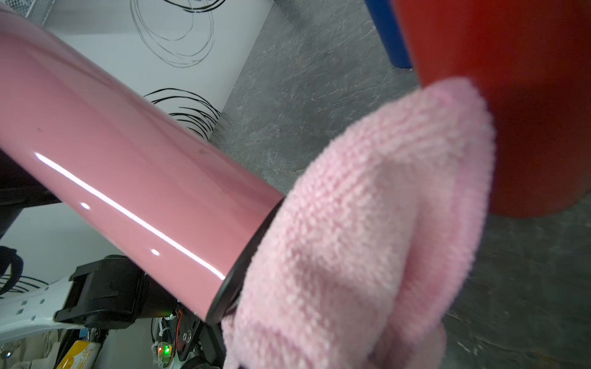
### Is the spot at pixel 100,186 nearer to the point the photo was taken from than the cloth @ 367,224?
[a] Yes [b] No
[b]

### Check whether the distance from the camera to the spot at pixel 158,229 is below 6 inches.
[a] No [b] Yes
[b]

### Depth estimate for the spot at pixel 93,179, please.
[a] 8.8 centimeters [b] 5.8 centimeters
[a]

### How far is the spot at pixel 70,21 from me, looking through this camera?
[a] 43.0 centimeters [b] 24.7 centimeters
[a]

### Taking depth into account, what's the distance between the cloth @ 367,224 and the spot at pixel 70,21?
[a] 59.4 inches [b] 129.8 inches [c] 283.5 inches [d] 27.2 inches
[d]

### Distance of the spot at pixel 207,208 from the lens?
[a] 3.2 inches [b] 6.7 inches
[a]

